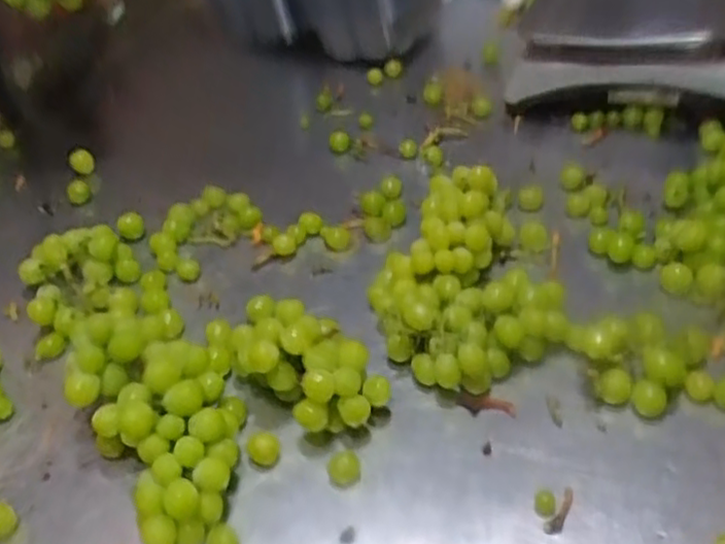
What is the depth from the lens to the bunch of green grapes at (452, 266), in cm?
67.5
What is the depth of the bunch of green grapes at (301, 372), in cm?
60.0
